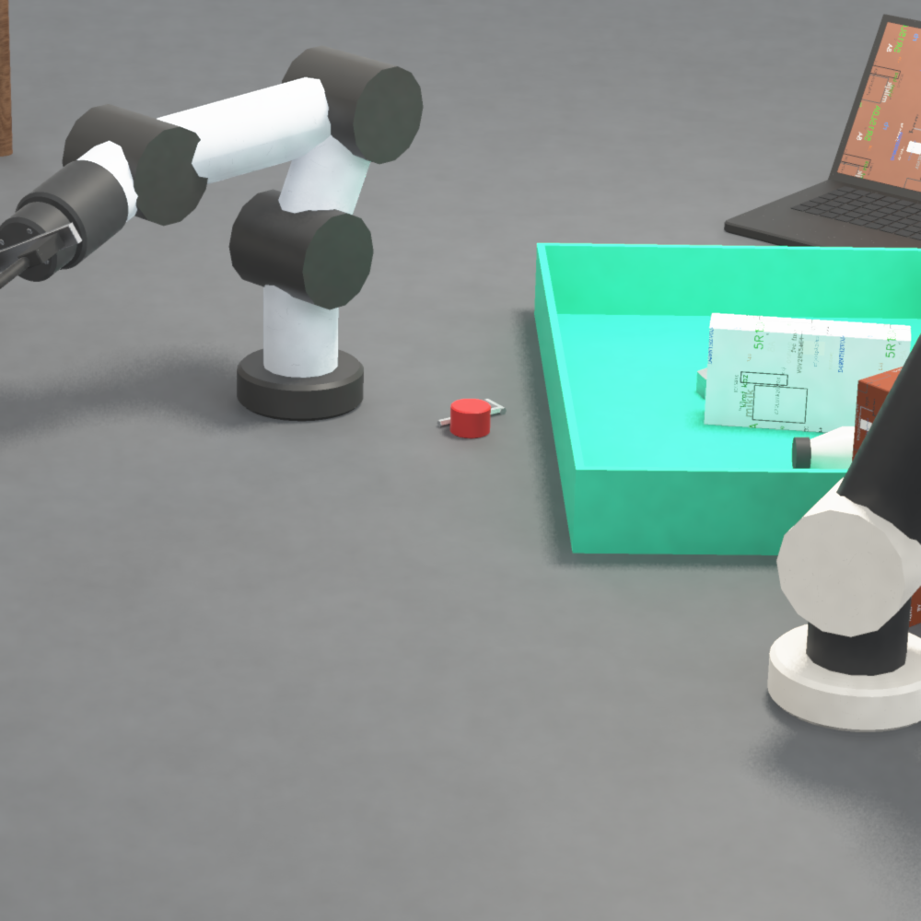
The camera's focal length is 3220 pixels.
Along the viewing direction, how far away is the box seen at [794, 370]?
Approx. 9.6 ft.
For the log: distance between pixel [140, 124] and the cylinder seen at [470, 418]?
Approx. 1.3 ft.
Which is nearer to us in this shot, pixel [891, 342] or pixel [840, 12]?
Pixel [891, 342].
